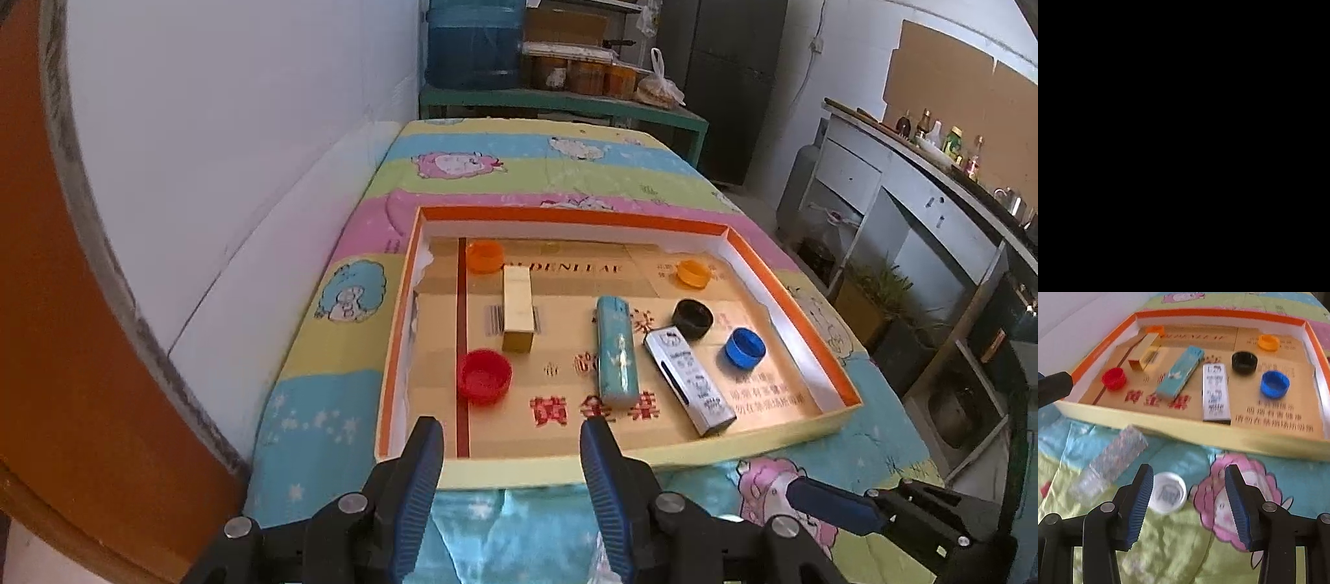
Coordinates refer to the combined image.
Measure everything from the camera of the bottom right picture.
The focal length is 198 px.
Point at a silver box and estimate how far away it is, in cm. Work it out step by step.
Location: (1216, 393)
Edges: (1202, 392), (1228, 392)
Size in pixels = 1228 − 1202 = 26 px
True size ≈ 2.5 cm
Distance from the camera = focal length × true size ÷ size in pixels = 198 × 2.5 ÷ 26 = 19.0 cm
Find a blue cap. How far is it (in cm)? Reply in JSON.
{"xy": [1274, 384], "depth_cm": 19.8}
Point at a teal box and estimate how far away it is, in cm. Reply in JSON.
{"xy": [1181, 373], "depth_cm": 21.1}
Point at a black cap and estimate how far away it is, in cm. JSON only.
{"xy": [1244, 362], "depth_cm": 21.7}
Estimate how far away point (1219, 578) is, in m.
0.100
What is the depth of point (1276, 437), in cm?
13.3
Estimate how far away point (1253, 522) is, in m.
0.069
